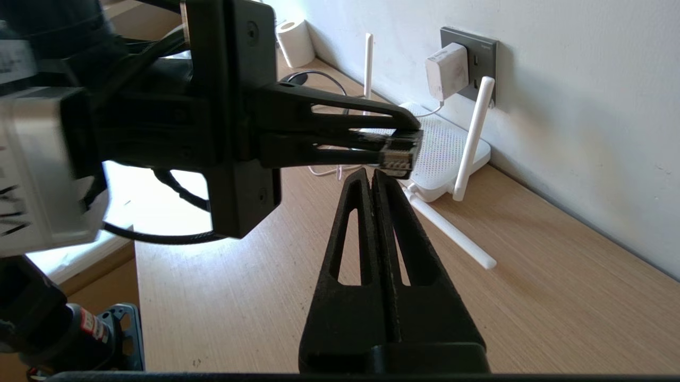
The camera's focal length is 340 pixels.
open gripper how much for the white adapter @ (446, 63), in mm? 53 millimeters
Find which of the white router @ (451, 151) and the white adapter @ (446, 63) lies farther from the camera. The white router
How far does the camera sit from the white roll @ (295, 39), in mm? 869 millimeters
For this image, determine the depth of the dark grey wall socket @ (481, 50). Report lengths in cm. 39.5 centimeters
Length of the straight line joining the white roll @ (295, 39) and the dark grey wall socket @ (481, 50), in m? 0.593 meters
